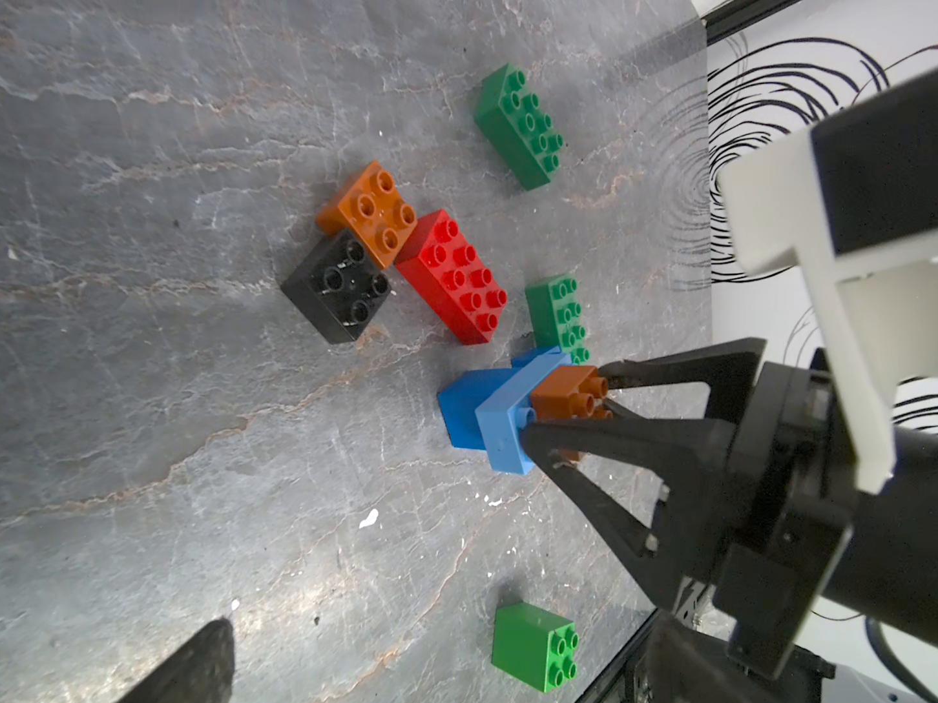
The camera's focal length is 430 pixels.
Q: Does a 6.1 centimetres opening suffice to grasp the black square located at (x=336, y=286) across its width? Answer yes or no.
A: Yes.
